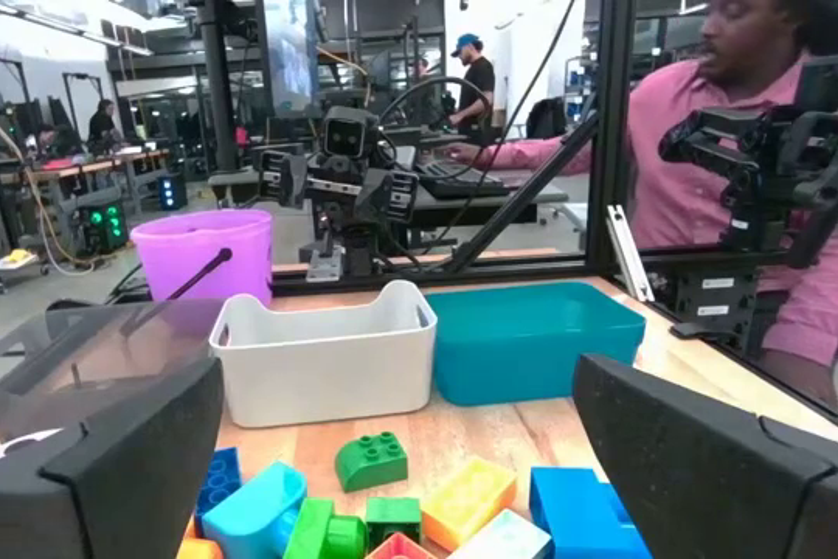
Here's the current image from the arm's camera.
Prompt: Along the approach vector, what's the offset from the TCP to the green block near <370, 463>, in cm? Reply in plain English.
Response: Around 19.5cm to go.

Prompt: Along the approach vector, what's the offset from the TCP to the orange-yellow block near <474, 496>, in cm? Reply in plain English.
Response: Around 15.4cm to go.

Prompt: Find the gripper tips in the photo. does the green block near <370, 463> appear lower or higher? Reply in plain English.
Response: In the photo, the green block near <370, 463> appears lower than the gripper tips.

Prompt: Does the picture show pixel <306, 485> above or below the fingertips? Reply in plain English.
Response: In the picture, pixel <306, 485> is below the fingertips.

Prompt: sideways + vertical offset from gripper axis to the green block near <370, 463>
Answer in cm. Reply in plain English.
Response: Move 0.4cm right and 18.5cm down.

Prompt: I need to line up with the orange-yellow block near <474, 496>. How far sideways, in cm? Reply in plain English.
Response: 6.8cm right, roughly.

